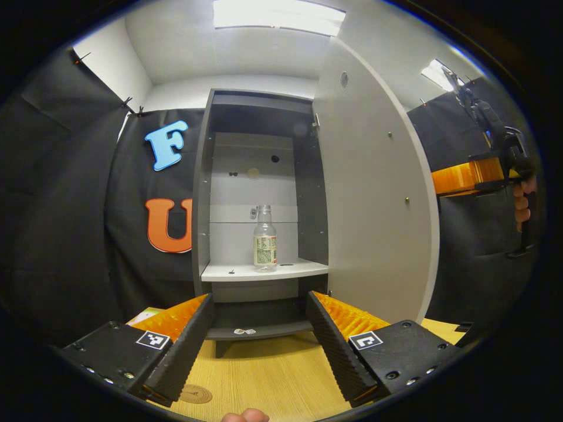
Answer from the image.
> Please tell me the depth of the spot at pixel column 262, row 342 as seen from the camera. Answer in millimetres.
505 millimetres
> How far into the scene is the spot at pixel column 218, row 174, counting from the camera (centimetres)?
66 centimetres
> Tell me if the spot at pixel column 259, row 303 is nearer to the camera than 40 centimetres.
nope
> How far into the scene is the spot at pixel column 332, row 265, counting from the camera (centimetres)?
45 centimetres
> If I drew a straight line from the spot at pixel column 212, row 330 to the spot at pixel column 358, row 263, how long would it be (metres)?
0.43 metres
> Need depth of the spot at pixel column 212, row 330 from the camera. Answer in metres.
0.40 metres
